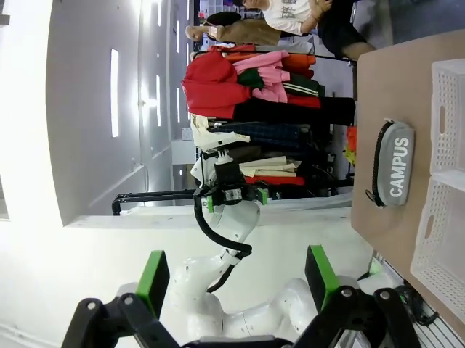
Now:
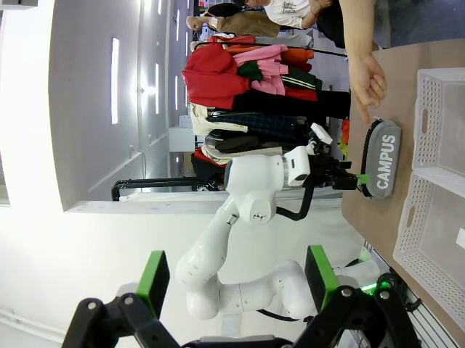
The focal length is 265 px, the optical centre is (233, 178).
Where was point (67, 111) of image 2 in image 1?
[65, 124]
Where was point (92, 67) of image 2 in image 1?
[91, 79]
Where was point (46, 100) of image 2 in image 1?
[43, 113]
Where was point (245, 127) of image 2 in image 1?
[248, 137]
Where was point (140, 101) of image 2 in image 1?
[141, 113]
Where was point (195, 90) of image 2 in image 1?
[194, 100]
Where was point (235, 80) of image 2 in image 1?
[235, 88]
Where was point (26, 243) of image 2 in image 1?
[27, 258]
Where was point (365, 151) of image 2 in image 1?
[376, 156]
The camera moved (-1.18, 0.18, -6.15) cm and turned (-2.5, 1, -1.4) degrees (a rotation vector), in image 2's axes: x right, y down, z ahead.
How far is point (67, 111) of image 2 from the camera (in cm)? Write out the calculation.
Match in image 1: (65, 124)
Lens distortion: too large to triangulate
Estimated depth ≈ 184.4 cm
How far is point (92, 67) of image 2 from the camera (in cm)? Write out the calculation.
Match in image 1: (91, 79)
Lens distortion: too large to triangulate
Estimated depth ≈ 220.0 cm
